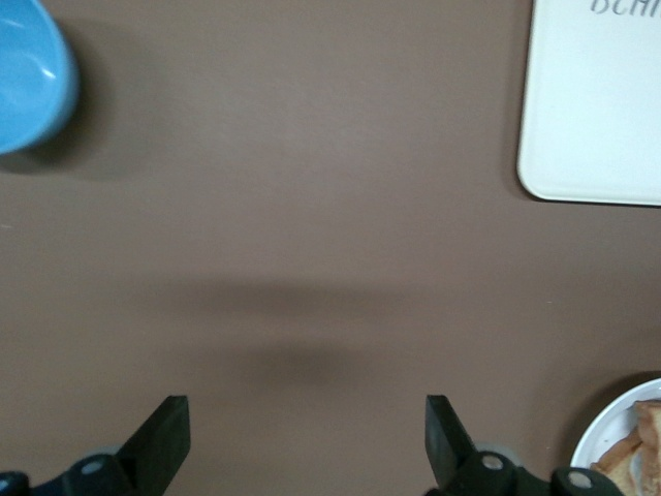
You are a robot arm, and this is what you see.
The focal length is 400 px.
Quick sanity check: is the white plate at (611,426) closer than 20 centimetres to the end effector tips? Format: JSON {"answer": false}
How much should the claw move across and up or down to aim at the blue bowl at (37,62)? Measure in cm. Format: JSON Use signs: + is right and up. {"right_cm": -23.6, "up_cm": 20.5}
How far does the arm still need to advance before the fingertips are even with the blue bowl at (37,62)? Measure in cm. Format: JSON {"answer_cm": 18.4}
